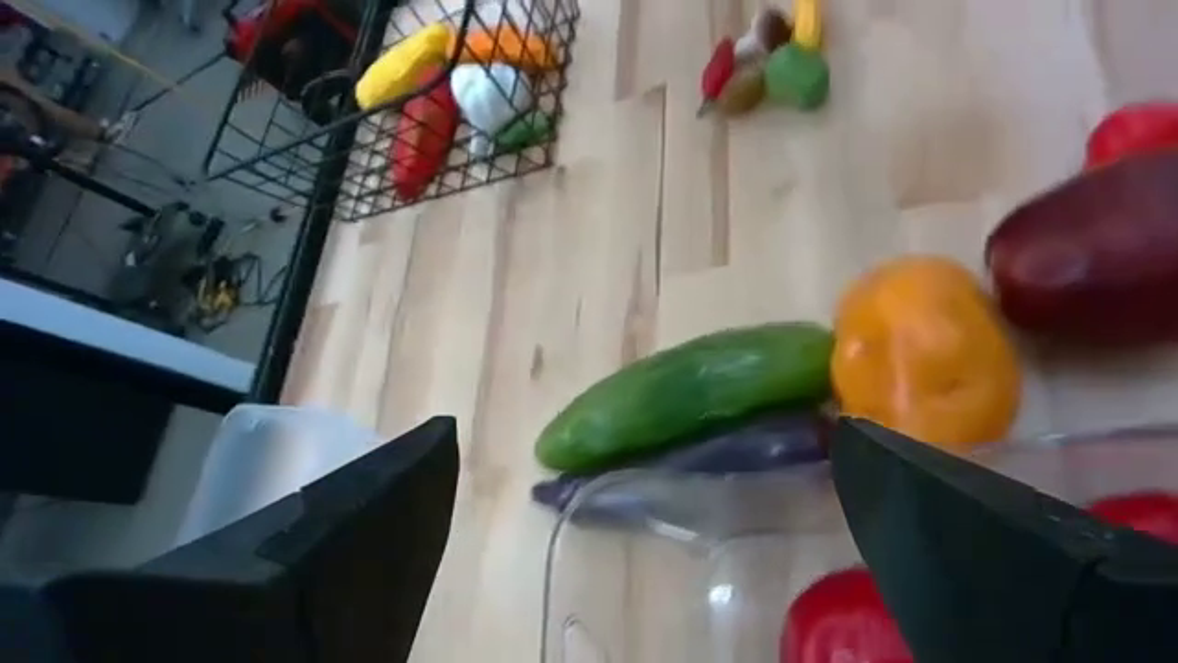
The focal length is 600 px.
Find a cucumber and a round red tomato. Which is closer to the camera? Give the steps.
Cucumber: at (739, 371), depth ≈ 27.4 cm
Round red tomato: at (840, 628), depth ≈ 19.6 cm
Compare the depths: 19.6 < 27.4
Answer: round red tomato
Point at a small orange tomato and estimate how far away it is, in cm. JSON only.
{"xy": [926, 361], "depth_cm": 21.0}
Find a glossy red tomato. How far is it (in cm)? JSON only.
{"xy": [1143, 509], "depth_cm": 16.5}
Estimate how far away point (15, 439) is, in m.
2.003
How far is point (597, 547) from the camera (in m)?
0.315
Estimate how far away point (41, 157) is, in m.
2.637
